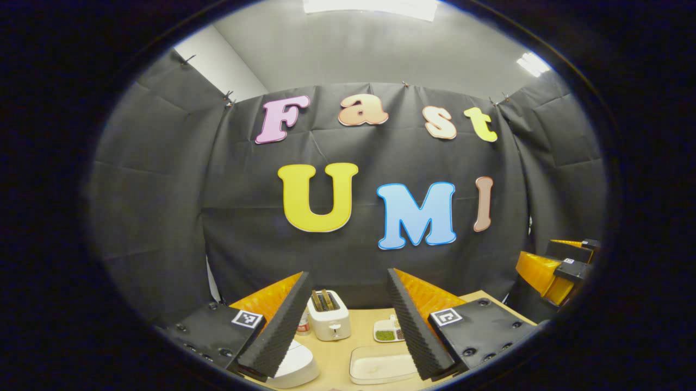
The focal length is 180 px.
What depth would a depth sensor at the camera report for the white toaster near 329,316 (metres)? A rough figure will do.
Approx. 0.43m
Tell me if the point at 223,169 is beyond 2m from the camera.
No
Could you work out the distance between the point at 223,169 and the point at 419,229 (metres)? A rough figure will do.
Approx. 0.96m
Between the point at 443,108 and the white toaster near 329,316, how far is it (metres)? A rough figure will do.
Approx. 1.12m
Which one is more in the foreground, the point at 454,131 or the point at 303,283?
The point at 303,283
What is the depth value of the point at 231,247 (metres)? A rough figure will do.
Approx. 0.65m
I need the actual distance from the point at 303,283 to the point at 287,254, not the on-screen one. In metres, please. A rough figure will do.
Approx. 0.60m
